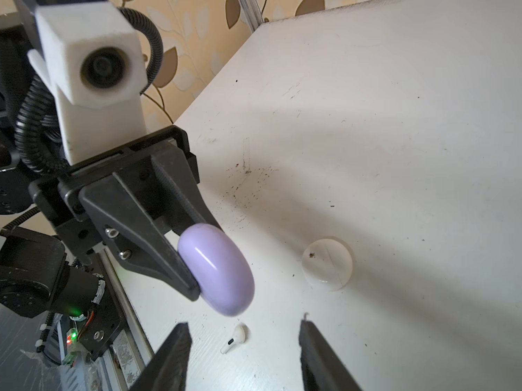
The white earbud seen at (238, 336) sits 17.6 cm from the gripper's fingertips.
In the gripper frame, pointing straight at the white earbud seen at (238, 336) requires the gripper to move down.
